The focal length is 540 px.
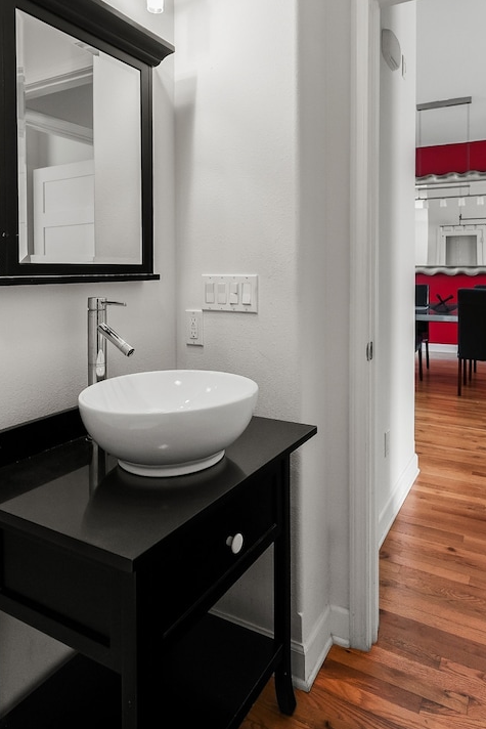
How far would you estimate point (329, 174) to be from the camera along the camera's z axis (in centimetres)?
162

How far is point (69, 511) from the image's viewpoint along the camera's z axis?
1.01 meters

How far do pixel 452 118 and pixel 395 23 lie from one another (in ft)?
12.6

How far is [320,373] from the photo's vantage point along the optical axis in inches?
65.8

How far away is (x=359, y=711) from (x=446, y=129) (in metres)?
6.16

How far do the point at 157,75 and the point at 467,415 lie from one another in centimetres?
363

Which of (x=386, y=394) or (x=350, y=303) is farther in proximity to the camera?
(x=386, y=394)

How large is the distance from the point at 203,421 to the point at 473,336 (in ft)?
14.8

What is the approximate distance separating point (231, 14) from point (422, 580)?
2087 mm

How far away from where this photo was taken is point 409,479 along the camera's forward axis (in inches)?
117

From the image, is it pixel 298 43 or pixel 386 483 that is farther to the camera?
pixel 386 483

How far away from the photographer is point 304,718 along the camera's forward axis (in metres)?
1.52

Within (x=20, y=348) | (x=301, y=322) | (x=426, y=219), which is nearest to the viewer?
(x=20, y=348)

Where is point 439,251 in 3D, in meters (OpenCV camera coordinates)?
(2.57, -1.48, 6.85)

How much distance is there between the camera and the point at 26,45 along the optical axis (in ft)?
3.91

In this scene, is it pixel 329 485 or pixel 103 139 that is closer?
pixel 103 139

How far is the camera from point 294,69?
1423 mm

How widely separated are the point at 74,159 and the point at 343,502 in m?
1.27

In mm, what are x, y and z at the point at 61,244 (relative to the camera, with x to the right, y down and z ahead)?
(-444, -298, 1342)

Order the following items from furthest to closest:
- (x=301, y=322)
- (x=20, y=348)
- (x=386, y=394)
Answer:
(x=386, y=394)
(x=301, y=322)
(x=20, y=348)

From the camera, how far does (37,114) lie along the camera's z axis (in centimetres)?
125

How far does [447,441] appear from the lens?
3.69m

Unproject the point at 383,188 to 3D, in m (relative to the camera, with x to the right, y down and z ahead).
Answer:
(0.62, -0.78, 2.32)
